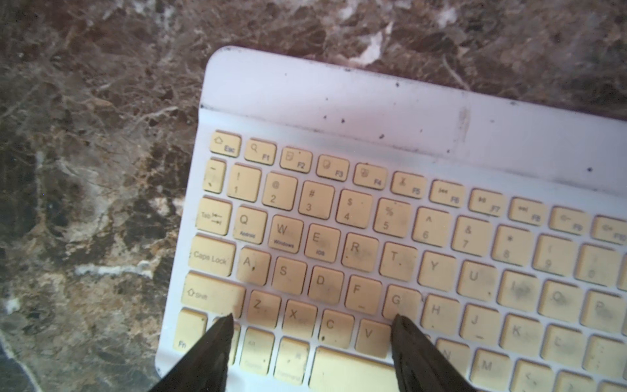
Q1. The spot at (294, 119) or the spot at (193, 363): which one is nearer the camera? Return JSON.
A1. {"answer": "spot at (193, 363)"}

Q2. What's the distance to the spot at (52, 171) from the camera position (mm)? Return JSON.
A2. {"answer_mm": 112}

Q3. What's the z-distance of the spot at (255, 293) from the camera (mm)? Return JSON.
A3. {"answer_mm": 100}

